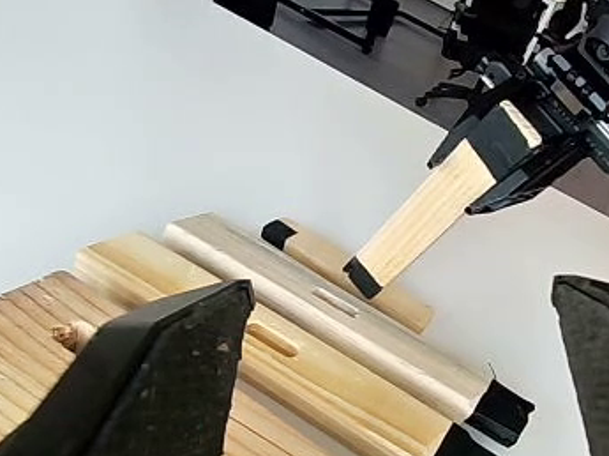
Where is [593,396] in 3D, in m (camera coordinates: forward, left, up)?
(0.076, -0.044, -0.026)

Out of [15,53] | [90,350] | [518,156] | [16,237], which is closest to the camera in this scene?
[90,350]

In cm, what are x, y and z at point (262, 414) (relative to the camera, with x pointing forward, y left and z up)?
(24.1, 1.8, -8.4)

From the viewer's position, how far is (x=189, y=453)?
75mm

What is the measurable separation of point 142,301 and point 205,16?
55.4 cm

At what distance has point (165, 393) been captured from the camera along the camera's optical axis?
2.73 inches

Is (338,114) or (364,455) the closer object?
(364,455)

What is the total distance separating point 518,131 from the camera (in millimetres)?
222

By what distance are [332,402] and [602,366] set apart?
201 millimetres

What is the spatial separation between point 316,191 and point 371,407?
9.24 inches

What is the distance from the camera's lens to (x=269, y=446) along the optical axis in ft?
0.750

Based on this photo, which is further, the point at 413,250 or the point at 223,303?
the point at 413,250

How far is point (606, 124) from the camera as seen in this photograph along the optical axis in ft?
0.810

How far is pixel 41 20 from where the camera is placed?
57.4 centimetres

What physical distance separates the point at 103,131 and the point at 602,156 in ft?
1.174

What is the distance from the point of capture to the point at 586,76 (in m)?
0.243

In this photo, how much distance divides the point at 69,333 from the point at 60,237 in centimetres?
10.2

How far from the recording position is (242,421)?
23.5 centimetres

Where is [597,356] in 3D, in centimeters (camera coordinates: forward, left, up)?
(7.5, -4.4, -1.9)

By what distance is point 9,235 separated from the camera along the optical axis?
1.081 ft

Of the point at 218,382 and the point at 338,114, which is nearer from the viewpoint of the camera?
the point at 218,382

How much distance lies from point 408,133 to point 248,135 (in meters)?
0.215

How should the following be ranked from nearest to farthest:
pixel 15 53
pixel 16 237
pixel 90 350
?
pixel 90 350
pixel 16 237
pixel 15 53
